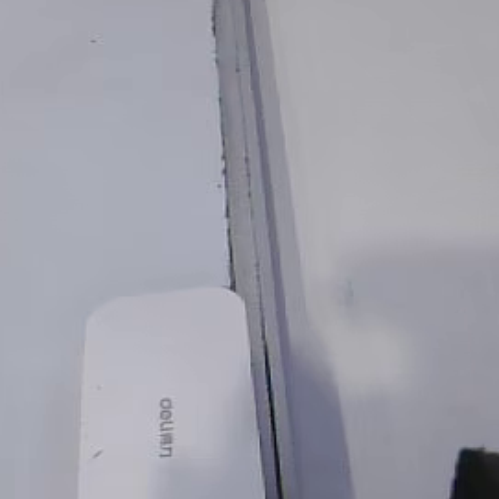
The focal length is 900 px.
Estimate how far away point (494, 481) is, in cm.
10.6
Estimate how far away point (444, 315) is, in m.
0.371
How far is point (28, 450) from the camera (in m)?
0.341
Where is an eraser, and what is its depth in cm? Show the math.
Position in the image: (179, 468)
Edges: (78, 477), (261, 458)
Size in pixels = sqrt((261 - 78)^2 + (477 - 458)^2) = 184 px
True size: about 6.1 cm
Depth = focal length * true size / size in pixels = 900 * 6.1 / 184 = 29.8 cm
